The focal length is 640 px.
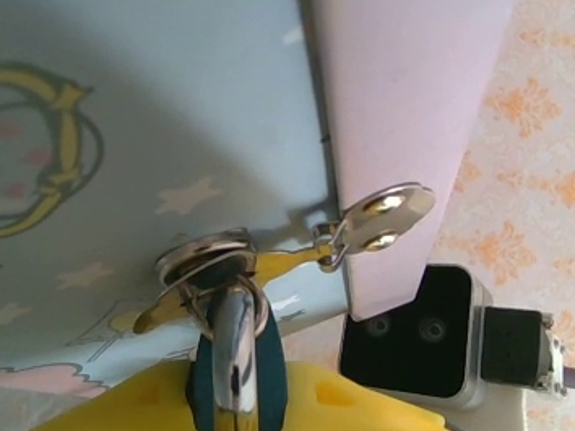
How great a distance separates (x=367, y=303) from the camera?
137 mm

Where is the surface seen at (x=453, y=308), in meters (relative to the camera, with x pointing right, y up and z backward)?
(0.052, -0.029, -0.208)

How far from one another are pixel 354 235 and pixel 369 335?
5.25 inches

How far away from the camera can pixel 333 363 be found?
2.099 ft

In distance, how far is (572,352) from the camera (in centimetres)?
62.1

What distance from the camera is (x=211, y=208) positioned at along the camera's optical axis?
0.068m

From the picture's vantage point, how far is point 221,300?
7.4 cm

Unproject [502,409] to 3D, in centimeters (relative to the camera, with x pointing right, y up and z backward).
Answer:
(6.4, -5.8, -20.2)

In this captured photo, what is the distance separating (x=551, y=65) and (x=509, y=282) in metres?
0.213

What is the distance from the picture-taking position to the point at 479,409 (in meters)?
0.203

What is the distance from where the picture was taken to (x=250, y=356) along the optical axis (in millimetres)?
70

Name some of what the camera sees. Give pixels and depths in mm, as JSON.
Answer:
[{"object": "hasp", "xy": [203, 256], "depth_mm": 76}, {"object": "small teal padlock", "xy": [270, 399], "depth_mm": 80}]

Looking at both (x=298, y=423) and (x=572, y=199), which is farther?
(x=572, y=199)

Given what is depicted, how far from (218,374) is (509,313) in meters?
0.160

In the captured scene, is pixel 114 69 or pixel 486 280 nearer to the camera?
pixel 114 69

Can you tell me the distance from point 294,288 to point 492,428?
0.119 metres

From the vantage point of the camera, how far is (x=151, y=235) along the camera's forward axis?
0.225 feet

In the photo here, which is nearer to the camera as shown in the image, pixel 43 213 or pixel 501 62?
pixel 43 213
